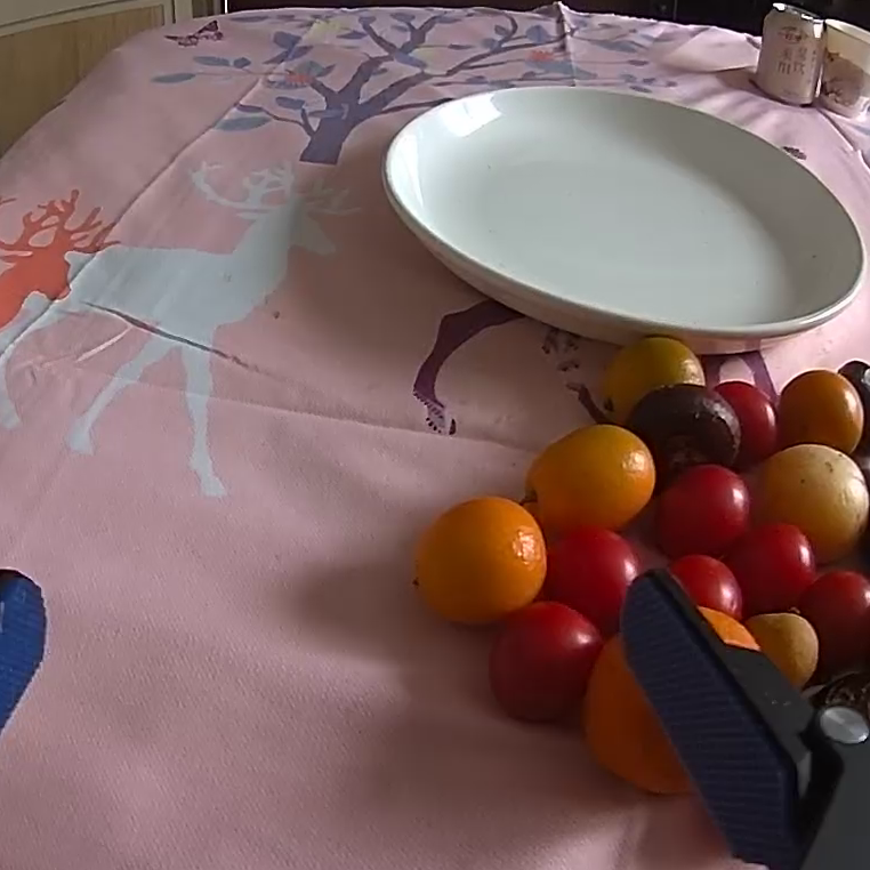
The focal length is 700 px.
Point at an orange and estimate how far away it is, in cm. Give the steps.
Pixel: (478, 565)
Edge pixels: (416, 560), (545, 560)
Size in pixels = 545 - 416 = 129 px
Real size ≈ 3.5 cm
Distance = focal length · real size / size in pixels = 700 · 3.5 / 129 = 19.0 cm
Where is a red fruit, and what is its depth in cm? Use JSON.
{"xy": [542, 658], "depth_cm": 16.2}
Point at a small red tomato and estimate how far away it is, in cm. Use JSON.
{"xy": [700, 514], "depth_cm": 19.2}
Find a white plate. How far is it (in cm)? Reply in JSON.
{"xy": [612, 215], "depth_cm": 35.4}
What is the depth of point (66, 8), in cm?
119.2
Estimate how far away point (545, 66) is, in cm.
56.6
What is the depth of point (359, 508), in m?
0.228
